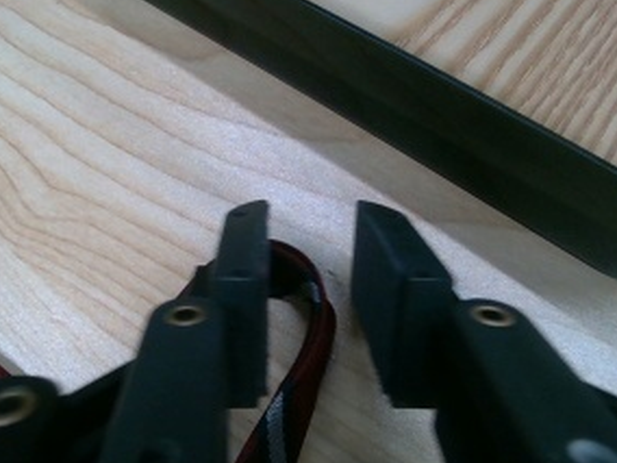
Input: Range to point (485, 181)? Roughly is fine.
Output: 12 centimeters
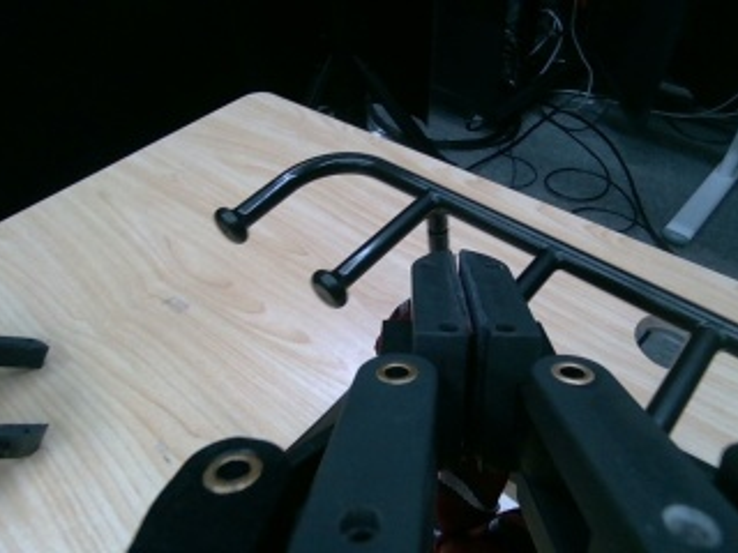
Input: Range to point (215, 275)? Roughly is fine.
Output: 43 centimeters
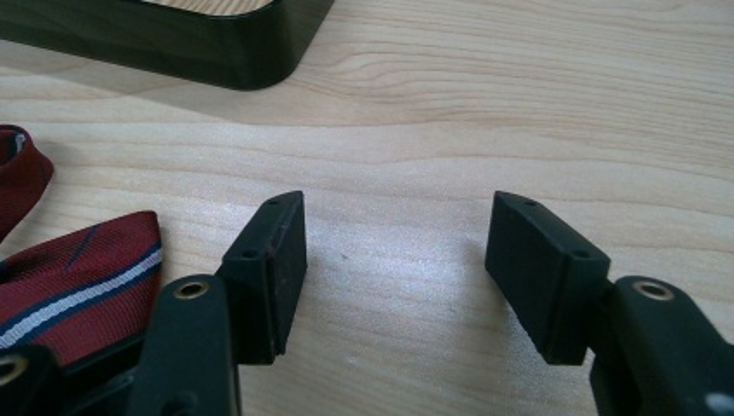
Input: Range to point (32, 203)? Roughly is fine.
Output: 11 centimeters
